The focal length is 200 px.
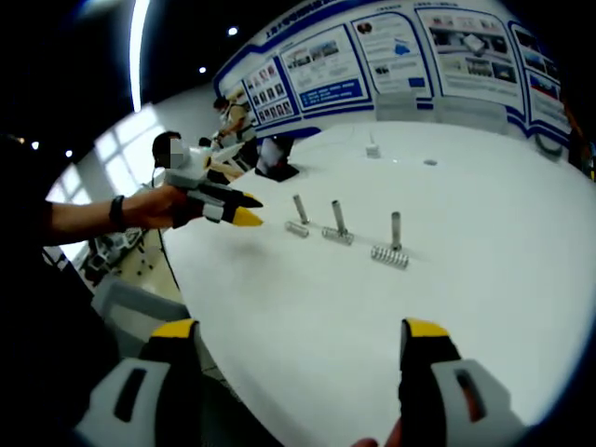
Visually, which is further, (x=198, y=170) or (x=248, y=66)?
(x=248, y=66)

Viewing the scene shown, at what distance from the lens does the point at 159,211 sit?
0.247 metres

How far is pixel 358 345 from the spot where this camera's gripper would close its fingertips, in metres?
0.086

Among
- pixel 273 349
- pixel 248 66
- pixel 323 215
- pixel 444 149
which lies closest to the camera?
pixel 273 349

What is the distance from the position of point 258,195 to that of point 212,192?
23.2 cm

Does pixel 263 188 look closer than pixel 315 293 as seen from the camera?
No

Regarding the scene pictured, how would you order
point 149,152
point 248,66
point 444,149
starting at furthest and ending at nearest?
point 149,152, point 248,66, point 444,149

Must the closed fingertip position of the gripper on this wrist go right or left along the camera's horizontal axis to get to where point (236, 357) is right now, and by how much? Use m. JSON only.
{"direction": "left", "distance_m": 0.082}

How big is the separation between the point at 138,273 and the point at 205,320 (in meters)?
2.864

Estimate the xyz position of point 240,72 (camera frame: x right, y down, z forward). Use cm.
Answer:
(-111.2, -291.7, 259.4)

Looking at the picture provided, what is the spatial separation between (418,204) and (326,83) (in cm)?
247.3

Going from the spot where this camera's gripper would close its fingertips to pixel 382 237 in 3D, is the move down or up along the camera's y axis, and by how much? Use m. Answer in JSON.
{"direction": "up", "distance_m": 0.051}

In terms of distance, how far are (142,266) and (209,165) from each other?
9.585ft

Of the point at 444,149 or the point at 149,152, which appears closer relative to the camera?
the point at 444,149

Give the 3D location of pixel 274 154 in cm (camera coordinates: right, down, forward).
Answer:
(-8.8, -25.2, 60.6)

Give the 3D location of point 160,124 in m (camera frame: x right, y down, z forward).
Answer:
(-2.969, -2.248, 2.879)

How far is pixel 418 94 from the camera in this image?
1.354m

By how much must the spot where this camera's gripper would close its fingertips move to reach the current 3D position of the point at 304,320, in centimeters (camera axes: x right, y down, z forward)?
(0.0, 4.3, 8.4)

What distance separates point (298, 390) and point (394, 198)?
33.8 centimetres

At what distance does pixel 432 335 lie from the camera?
7.5cm

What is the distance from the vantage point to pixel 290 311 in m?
0.225

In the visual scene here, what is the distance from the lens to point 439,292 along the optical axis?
17.3 cm

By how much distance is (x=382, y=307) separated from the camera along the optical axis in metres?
0.190

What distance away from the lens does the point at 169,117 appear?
2958 mm

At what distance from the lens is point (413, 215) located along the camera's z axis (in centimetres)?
28.4

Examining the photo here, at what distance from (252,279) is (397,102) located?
2.014 metres

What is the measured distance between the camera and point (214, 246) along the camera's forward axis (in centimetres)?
40.5
